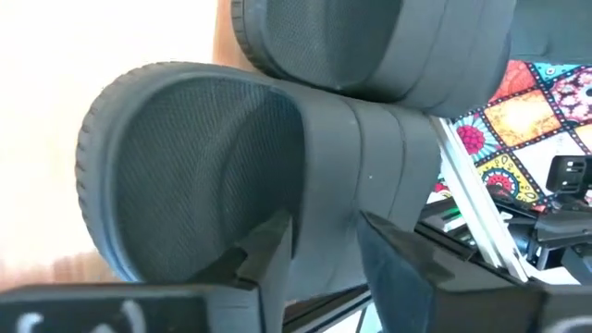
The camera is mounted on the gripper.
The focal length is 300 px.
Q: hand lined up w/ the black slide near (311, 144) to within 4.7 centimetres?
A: Yes
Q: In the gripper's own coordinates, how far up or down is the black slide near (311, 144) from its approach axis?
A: 2.8 centimetres up
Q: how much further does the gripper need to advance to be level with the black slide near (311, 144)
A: 0.5 centimetres
